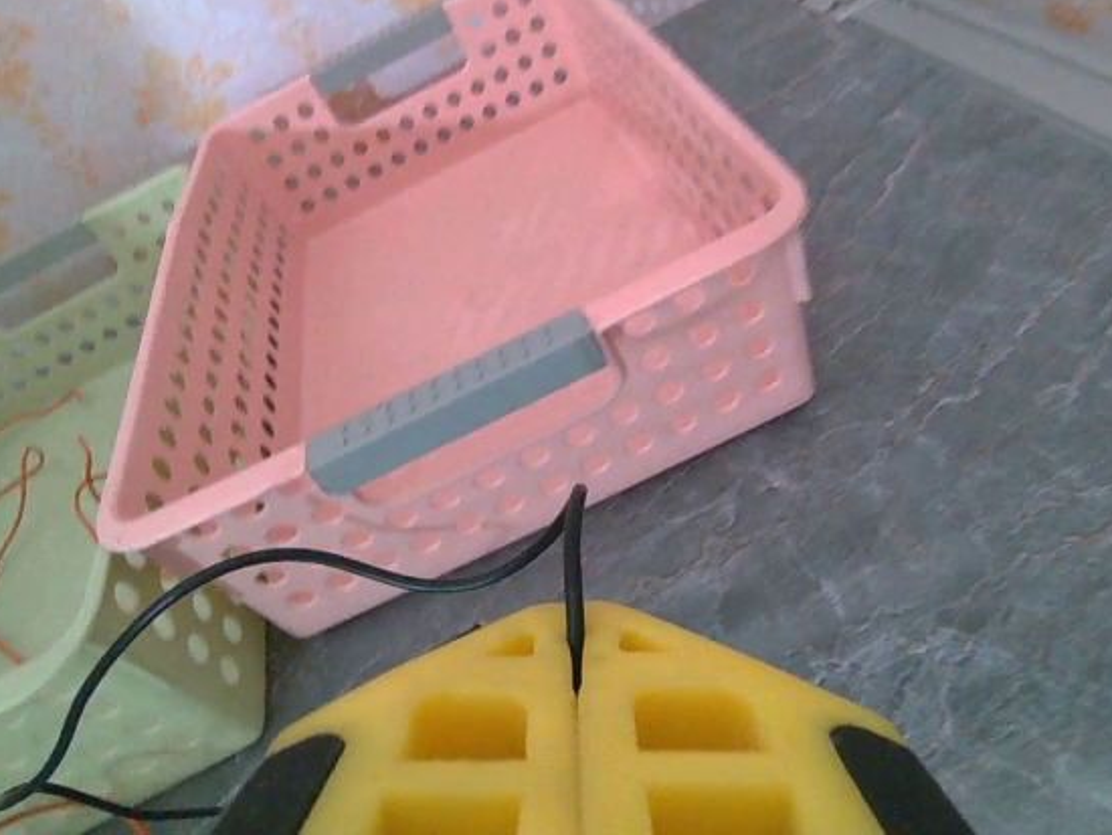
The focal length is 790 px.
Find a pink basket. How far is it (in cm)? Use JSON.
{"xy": [482, 298], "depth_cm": 35.7}
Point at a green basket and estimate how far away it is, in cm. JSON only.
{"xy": [180, 702], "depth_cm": 22.0}
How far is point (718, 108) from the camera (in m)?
0.240
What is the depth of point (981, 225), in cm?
28.2
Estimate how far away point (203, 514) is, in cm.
19.7
